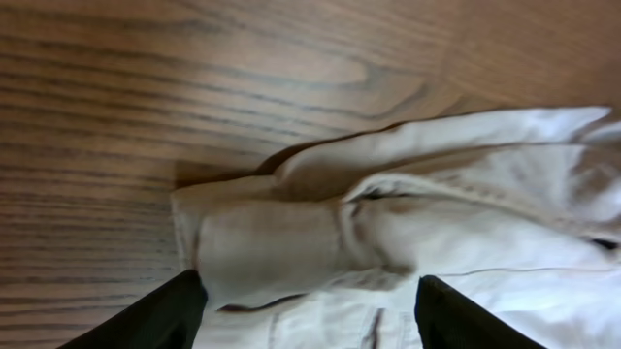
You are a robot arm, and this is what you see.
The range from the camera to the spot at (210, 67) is 0.142 m.
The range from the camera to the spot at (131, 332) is 0.063 m.
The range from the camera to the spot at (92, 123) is 0.131 m.
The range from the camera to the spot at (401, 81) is 0.176 m.
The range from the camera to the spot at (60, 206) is 0.134 m.
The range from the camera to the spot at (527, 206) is 0.198 m.
